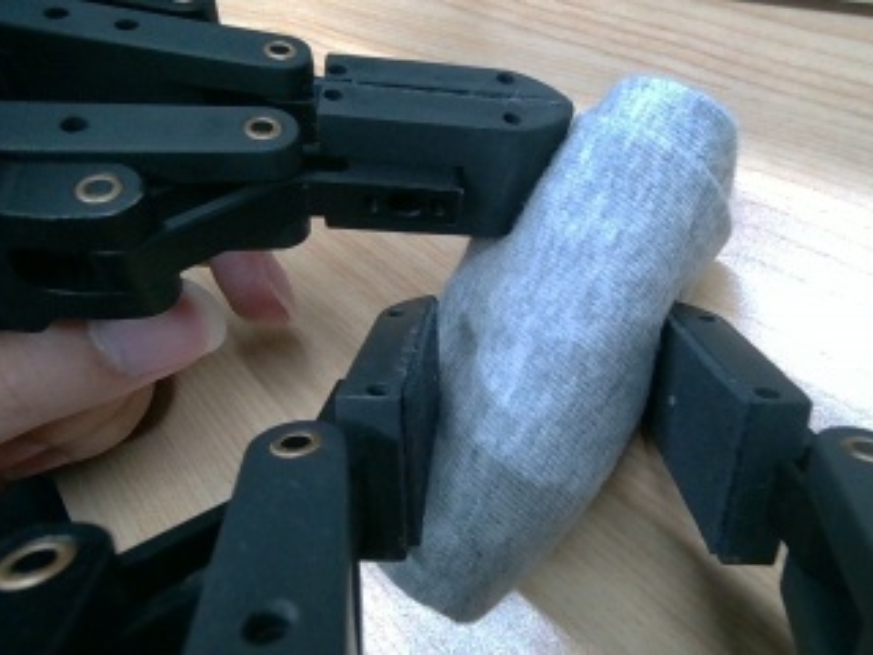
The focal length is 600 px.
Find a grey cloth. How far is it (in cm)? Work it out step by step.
Position in the image: (563, 290)
Edge pixels: (425, 601), (672, 84)
Apparent size = sqrt((672 - 425)**2 + (601 - 84)**2) = 573 px
Physical size ~ 7.9 cm
Distance from the camera = focal length * physical size / apparent size = 600 * 7.9 / 573 = 8.3 cm
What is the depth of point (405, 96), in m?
0.091
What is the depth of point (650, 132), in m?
0.079
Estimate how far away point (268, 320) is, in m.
0.134
